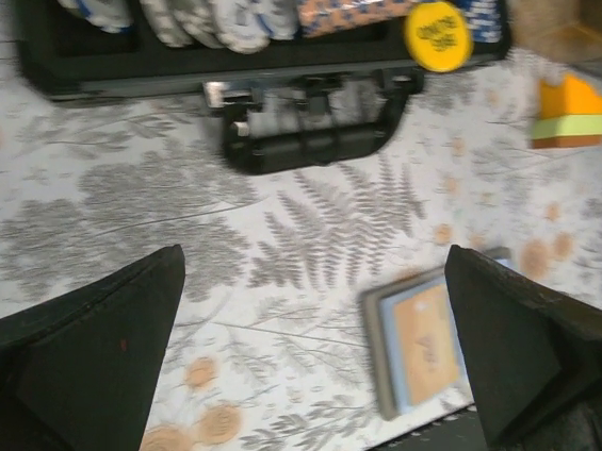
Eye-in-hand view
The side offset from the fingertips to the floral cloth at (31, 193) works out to 0.166 metres left.
